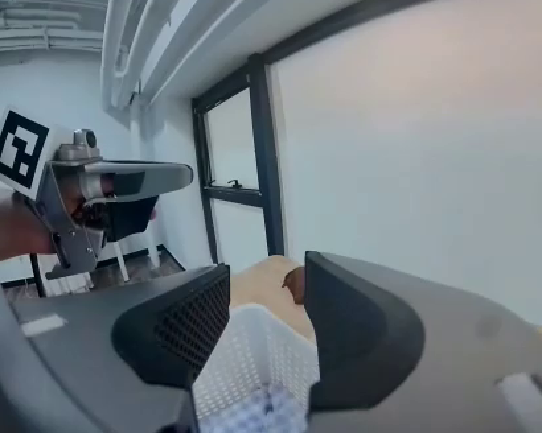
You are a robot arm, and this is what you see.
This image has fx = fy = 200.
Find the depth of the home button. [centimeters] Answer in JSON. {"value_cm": null}
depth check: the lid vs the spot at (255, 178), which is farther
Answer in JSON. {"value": null}
what is distance of the basket to the camera
[centimeters] Answer in JSON. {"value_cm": 31}
